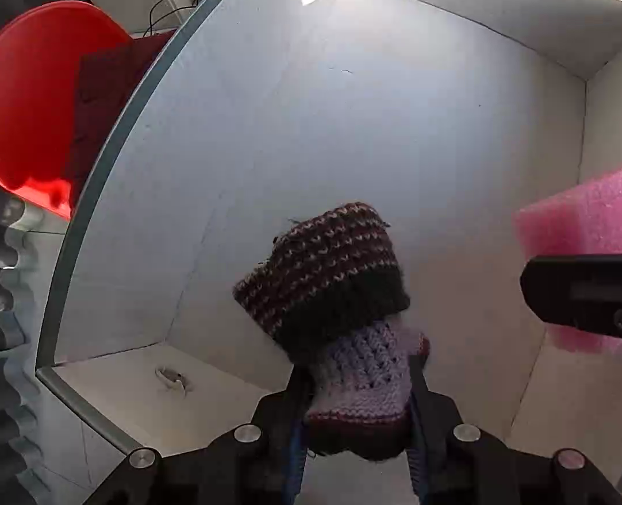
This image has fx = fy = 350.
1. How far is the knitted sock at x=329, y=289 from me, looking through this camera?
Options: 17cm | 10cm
10cm
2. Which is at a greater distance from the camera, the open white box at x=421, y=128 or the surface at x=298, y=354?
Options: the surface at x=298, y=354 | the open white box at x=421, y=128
the open white box at x=421, y=128
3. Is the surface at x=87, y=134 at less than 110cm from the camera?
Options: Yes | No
Yes
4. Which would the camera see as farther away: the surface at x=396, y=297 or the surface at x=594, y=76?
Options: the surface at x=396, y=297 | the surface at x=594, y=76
the surface at x=594, y=76
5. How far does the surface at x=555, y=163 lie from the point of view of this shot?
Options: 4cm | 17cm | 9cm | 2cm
17cm
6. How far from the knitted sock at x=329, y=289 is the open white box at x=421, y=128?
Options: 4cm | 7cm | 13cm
13cm
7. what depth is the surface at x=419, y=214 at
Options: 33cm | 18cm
18cm
